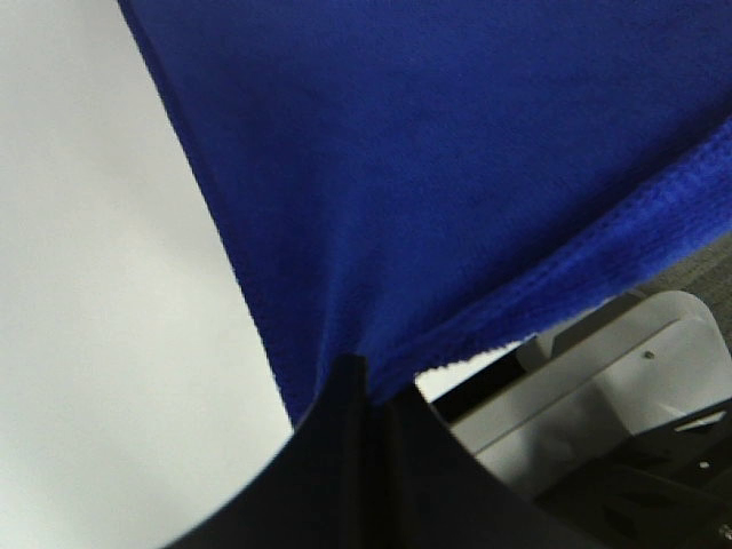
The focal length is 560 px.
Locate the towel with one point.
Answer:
(458, 172)

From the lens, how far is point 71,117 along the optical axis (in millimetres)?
297

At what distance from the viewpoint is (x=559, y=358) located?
0.67 m

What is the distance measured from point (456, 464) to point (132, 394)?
0.932 ft

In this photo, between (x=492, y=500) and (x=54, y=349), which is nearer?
(x=492, y=500)

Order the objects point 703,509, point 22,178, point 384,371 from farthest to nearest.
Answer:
point 703,509, point 22,178, point 384,371

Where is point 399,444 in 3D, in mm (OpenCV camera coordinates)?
(5, 28, 83)

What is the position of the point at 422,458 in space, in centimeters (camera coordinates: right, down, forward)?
(0.8, 2.9, 7.9)

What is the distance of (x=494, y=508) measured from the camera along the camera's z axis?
0.07 metres

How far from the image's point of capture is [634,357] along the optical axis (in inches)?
26.35

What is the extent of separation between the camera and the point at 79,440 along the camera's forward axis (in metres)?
0.32

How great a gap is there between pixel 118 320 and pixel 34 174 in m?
0.09

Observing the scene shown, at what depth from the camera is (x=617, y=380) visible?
0.65 metres

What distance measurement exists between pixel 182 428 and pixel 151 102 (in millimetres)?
183

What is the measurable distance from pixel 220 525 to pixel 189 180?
0.27m

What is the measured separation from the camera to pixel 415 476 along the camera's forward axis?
74 mm

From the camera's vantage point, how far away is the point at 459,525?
0.205 feet

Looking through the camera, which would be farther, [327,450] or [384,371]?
[384,371]
